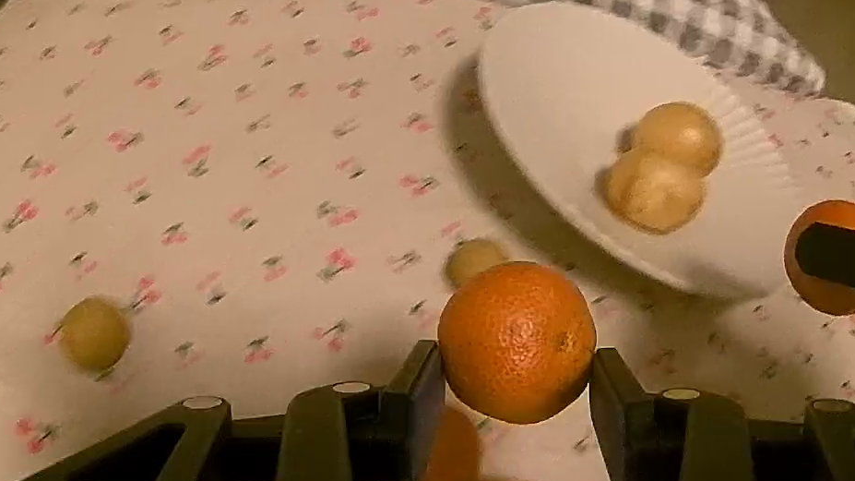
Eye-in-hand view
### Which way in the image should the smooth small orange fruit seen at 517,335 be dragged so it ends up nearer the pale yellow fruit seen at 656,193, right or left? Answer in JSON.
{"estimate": "right"}

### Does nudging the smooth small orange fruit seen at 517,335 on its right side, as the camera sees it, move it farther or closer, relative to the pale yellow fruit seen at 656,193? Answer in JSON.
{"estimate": "farther"}

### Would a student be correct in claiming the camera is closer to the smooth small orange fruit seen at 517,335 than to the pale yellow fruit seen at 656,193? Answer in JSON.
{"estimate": "yes"}

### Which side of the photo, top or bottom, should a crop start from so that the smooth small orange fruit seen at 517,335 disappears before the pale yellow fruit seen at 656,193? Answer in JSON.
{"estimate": "bottom"}

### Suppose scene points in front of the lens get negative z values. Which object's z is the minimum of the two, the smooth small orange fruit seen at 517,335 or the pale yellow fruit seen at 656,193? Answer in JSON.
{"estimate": "the pale yellow fruit"}

